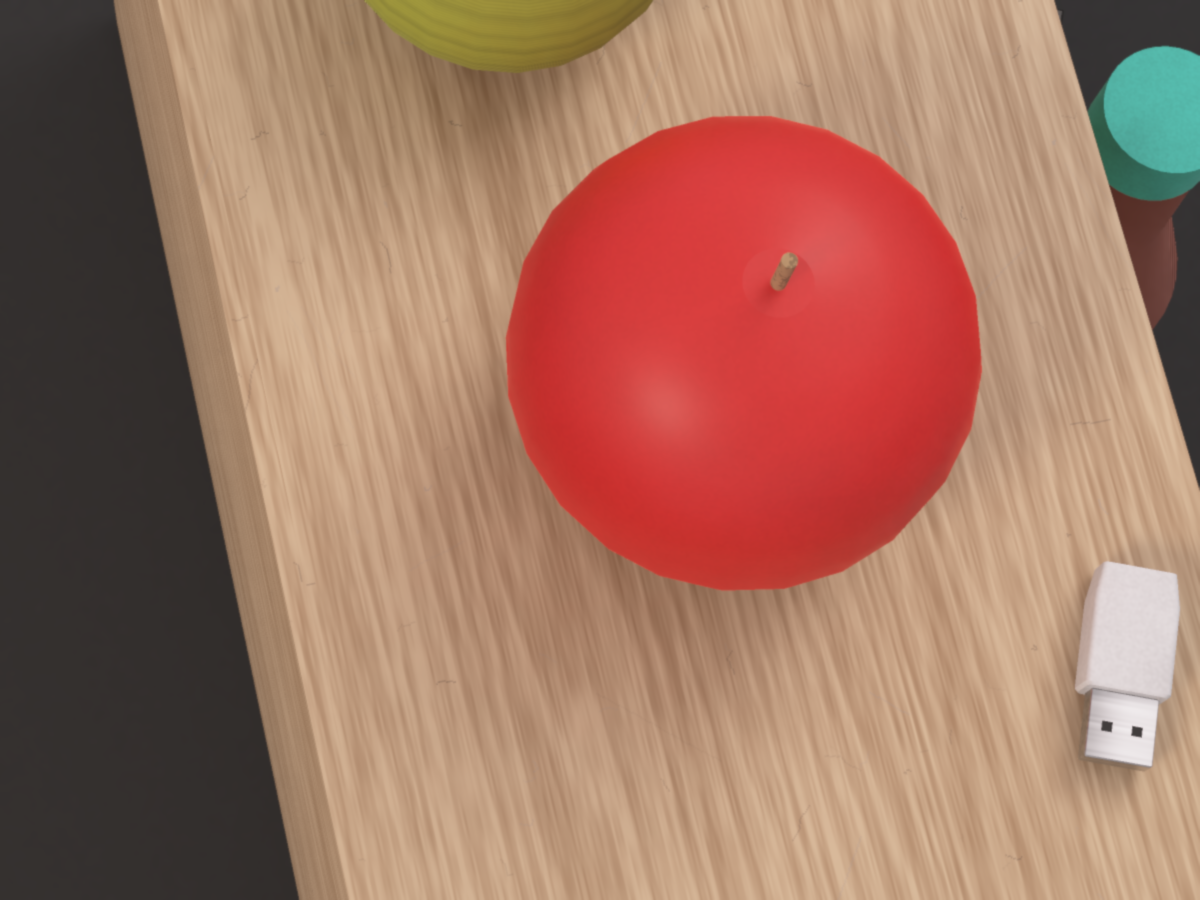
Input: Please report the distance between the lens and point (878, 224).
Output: 43.8 cm from the camera.
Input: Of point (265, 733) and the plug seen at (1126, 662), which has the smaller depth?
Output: The plug seen at (1126, 662) is closer.
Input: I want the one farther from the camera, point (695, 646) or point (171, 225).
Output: Point (171, 225) lies farther out.
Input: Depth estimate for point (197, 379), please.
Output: Its depth is about 75.6 cm.
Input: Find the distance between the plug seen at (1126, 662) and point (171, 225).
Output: Around 31.3 cm.
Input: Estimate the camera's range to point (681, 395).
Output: Roughly 42.8 cm.
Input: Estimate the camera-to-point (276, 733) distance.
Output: Around 68.7 cm.
